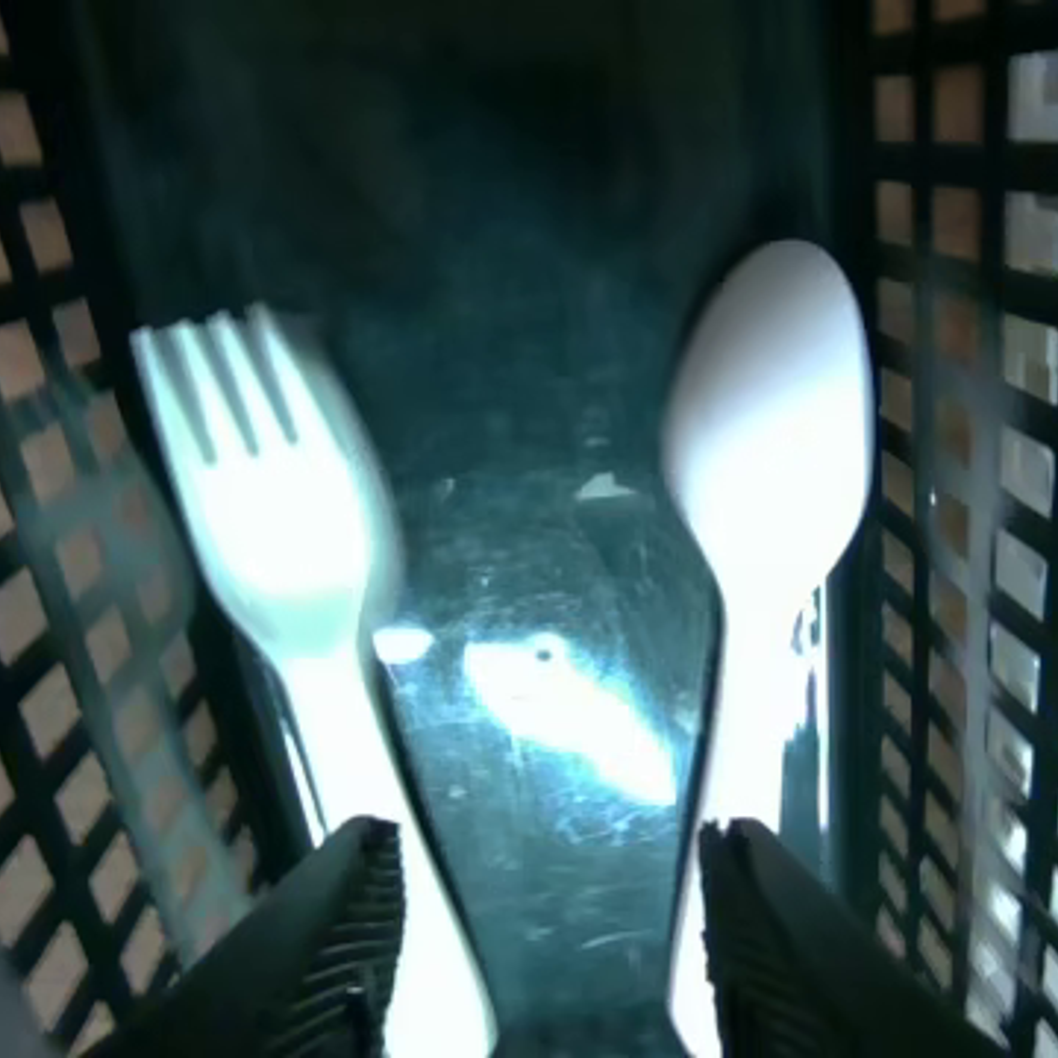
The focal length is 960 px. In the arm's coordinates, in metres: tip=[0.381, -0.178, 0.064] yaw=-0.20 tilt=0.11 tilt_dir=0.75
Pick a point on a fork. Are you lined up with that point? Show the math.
Fork: at (271, 459)
Spot straight below the gripper: (509, 590)
Offset right in the image: about -0.034 m
Offset up in the image: about 0.027 m
Image right, in the arm's axes = (cos(yaw), sin(yaw)) = (cos(-0.20), sin(-0.20)) = (0.980, -0.199)
Image up, in the arm's axes = (-sin(yaw), cos(yaw)) = (0.199, 0.980)
Move = offset right * image right + offset up * image up = -0.034 * (0.980, -0.199) + 0.027 * (0.199, 0.980) = (-0.028, 0.033) m
Goal = tip + move = (0.381, -0.178) + (-0.028, 0.033) = (0.353, -0.145) m
Distance to move = sqrt((-0.028)^2 + 0.033^2) = 0.043 m
Lined up (within 0.02 m)? 0.043 >= 0.02, so no
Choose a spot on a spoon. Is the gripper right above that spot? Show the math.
Spoon: at (774, 392)
Spot straight below the gripper: (509, 590)
Offset right in the image: about 0.035 m
Offset up in the image: about 0.037 m
Image right, in the arm's axes = (cos(yaw), sin(yaw)) = (cos(-0.20), sin(-0.20)) = (0.980, -0.199)
Image up, in the arm's axes = (-sin(yaw), cos(yaw)) = (0.199, 0.980)
Move = offset right * image right + offset up * image up = 0.035 * (0.980, -0.199) + 0.037 * (0.199, 0.980) = (0.042, 0.029) m
Goal = tip + move = (0.381, -0.178) + (0.042, 0.029) = (0.423, -0.149) m
Distance to move = sqrt(0.042^2 + 0.029^2) = 0.051 m
Lined up (within 0.02 m)? 0.051 >= 0.02, so no
